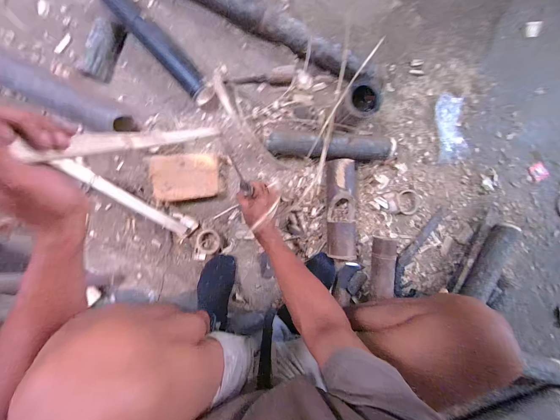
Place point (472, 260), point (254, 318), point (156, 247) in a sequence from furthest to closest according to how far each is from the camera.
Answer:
point (472, 260), point (156, 247), point (254, 318)

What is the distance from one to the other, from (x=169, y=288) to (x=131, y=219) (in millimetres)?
218

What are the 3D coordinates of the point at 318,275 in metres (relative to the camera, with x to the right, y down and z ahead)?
(0.108, 0.186, 0.675)

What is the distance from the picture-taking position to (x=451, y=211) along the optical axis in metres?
0.75

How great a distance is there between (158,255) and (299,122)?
1.801 ft

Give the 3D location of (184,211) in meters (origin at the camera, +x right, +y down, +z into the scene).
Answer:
(-0.267, 0.005, 0.668)

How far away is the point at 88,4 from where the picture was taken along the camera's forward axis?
63.3 centimetres

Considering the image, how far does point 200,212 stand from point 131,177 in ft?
0.67

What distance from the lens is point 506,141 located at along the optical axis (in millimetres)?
756

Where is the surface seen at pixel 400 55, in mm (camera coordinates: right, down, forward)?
(375, -480, 739)

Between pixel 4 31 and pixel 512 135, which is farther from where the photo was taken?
pixel 512 135

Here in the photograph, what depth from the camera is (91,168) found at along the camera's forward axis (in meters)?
0.62

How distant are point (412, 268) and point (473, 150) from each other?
1.359 ft

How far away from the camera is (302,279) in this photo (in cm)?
44.0

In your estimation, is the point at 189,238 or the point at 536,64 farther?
the point at 536,64

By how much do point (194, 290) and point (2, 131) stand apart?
1.794 ft

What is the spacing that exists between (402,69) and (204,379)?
900 millimetres

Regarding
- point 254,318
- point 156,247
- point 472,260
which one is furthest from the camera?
point 472,260

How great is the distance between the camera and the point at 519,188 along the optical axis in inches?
30.12

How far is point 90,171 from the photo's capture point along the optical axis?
0.63 meters

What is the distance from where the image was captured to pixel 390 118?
0.73 metres

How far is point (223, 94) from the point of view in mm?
645

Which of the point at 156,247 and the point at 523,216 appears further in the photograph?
the point at 523,216
